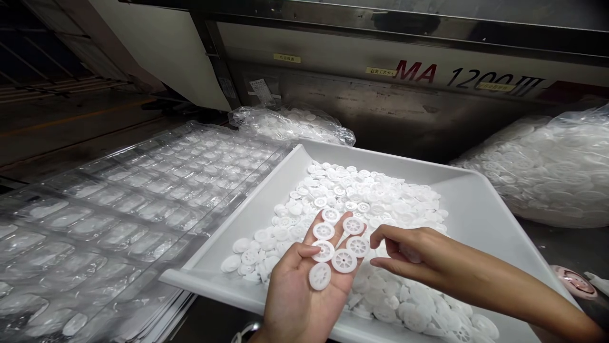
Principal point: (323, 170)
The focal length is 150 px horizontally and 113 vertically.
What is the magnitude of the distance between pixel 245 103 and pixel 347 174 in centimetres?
48.3

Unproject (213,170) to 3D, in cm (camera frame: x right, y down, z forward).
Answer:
(-24.7, -0.1, 34.2)

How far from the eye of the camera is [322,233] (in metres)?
0.191

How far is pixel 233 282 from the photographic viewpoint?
0.736 ft

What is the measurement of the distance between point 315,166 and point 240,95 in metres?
0.420

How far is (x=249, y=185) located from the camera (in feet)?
1.065

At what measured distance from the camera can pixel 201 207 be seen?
28.1cm

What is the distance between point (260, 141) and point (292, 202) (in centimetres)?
26.6

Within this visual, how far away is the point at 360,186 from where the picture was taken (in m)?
0.376

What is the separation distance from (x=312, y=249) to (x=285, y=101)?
1.777ft

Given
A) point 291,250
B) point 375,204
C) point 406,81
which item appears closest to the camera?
point 291,250

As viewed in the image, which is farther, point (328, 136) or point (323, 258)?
point (328, 136)

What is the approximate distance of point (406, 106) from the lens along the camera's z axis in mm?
436

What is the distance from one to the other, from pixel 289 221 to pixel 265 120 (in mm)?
357

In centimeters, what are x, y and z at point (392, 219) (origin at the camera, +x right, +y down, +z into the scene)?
(13.6, 13.0, 30.6)

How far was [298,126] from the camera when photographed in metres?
0.401

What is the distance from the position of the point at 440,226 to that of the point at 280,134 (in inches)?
18.80

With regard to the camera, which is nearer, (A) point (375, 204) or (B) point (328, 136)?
(A) point (375, 204)

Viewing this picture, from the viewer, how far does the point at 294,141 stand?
1.404ft

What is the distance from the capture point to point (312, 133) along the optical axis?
402 millimetres

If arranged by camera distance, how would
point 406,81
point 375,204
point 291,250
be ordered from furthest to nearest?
point 406,81 → point 375,204 → point 291,250

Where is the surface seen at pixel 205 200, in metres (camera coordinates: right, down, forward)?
(-0.224, 0.073, 0.290)
